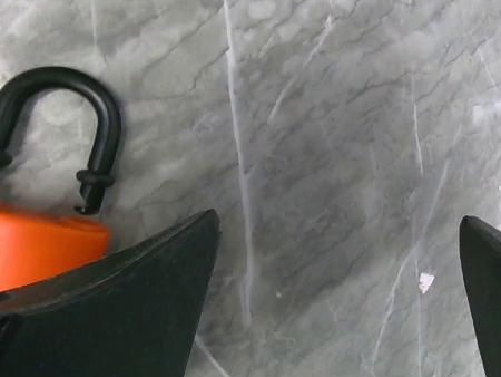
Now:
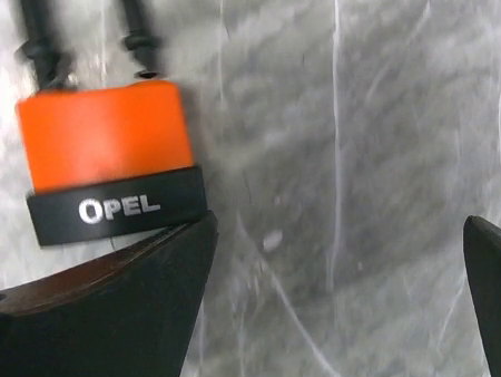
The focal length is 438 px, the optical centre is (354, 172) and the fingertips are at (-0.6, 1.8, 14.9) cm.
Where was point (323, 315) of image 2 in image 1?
[242, 350]
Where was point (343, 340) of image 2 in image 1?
[267, 374]
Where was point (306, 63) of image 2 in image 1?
[199, 85]
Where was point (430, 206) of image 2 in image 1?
[349, 226]
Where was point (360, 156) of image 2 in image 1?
[268, 180]
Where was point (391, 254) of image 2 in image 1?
[311, 279]
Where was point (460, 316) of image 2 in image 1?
[393, 334]
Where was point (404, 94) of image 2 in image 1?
[311, 111]
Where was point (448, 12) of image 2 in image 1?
[351, 25]
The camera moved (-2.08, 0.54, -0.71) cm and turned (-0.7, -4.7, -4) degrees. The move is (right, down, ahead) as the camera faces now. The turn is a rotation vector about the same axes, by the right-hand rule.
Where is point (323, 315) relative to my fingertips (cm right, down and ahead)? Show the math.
In image 1: (242, 350)
Lens distortion: small
Without the rotation = (242, 350) rotated by (0.7, 4.7, 4) degrees = (268, 334)
Disparity in x = 268 − 323 = -55 px
Pixels from centre = 268 − 354 = -86 px
Depth = (focal length × move right − pixels from centre × move ahead) / disparity = (438 × (-2.08) − (-86) × (-0.71)) / (-55) = (-911.04 − 61.06) / (-55) = -972.1 / (-55) = 17.7 cm
Right of the camera = (x − centre x) × depth / focal length = (323 − 354) × 17.7 / 438 = -1.3 cm
Down from the camera = (y − centre y) × depth / focal length = (315 − 172) × 17.7 / 438 = 5.8 cm
From the fingertips = (right, down, depth) − fingertips = (-1.3, 5.8, 17.7) − (-0.6, 1.8, 14.9) = (-0.7, 4.0, 2.8) cm
Would closing now pinch that exact spot? no
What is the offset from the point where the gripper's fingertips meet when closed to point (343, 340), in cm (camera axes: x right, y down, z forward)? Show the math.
In image 1: (267, 374)
Lens distortion: small
Without the rotation = (267, 374) rotated by (0.7, 4.7, 4) degrees = (291, 360)
Disparity in x = 291 − 343 = -52 px
Pixels from centre = 291 − 354 = -63 px
Depth = (focal length × move right − pixels from centre × move ahead) / disparity = (438 × (-2.08) − (-63) × (-0.71)) / (-52) = (-911.04 − 44.73) / (-52) = -955.77 / (-52) = 18.4 cm
Right of the camera = (x − centre x) × depth / focal length = (343 − 354) × 18.4 / 438 = -0.5 cm
Down from the camera = (y − centre y) × depth / focal length = (340 − 172) × 18.4 / 438 = 7.1 cm
From the fingertips = (right, down, depth) − fingertips = (-0.5, 7.1, 18.4) − (-0.6, 1.8, 14.9) = (0.1, 5.3, 3.5) cm
Would closing now pinch that exact spot? no
